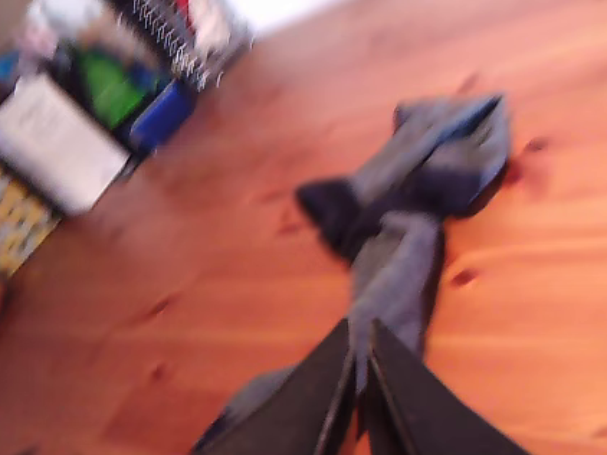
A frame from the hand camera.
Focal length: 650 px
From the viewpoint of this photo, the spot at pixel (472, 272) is 372 mm away.
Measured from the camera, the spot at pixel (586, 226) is 343 mm away.
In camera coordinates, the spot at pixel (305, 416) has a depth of 92 mm.
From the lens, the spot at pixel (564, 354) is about 299 mm away.
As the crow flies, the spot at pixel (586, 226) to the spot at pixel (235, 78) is 675 mm.
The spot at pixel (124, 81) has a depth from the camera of 919 mm.
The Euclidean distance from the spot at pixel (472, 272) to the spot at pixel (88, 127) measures 668 mm.
